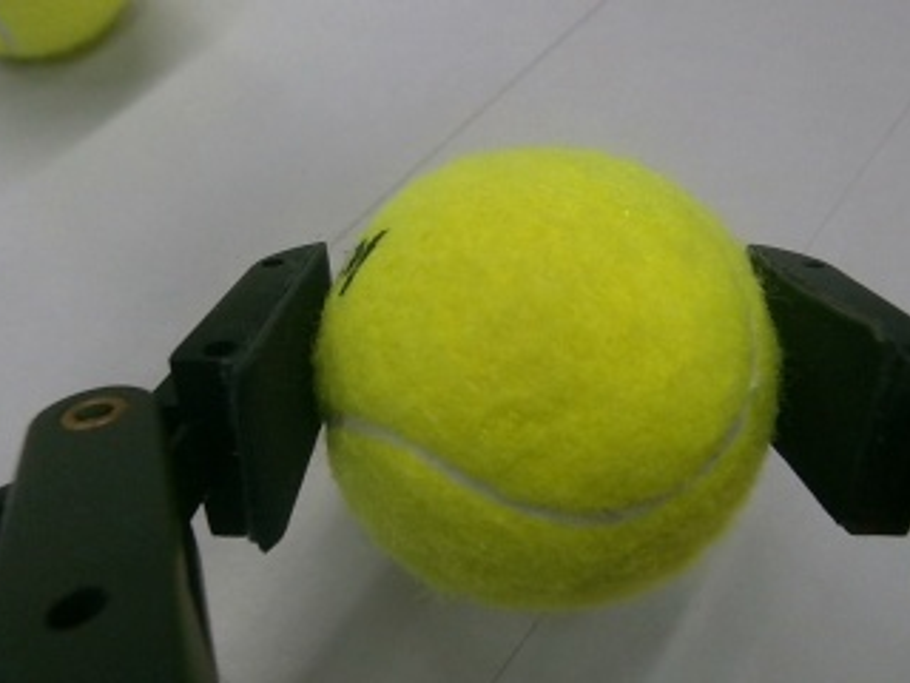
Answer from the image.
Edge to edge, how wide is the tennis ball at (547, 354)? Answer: 6.7 cm.
